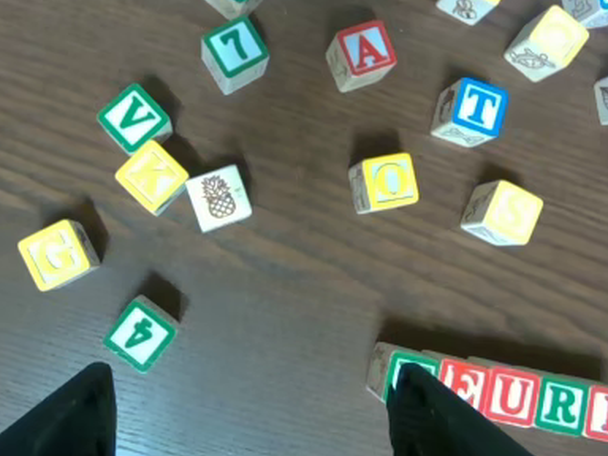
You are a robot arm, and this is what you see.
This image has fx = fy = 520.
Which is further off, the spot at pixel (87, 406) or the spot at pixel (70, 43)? The spot at pixel (70, 43)
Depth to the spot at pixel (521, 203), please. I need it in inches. 12.5 inches
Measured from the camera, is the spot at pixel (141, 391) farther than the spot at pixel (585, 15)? No
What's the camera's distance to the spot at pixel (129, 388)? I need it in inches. 11.7 inches
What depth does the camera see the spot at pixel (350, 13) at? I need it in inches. 13.3 inches
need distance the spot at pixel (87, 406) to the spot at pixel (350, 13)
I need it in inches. 12.4 inches
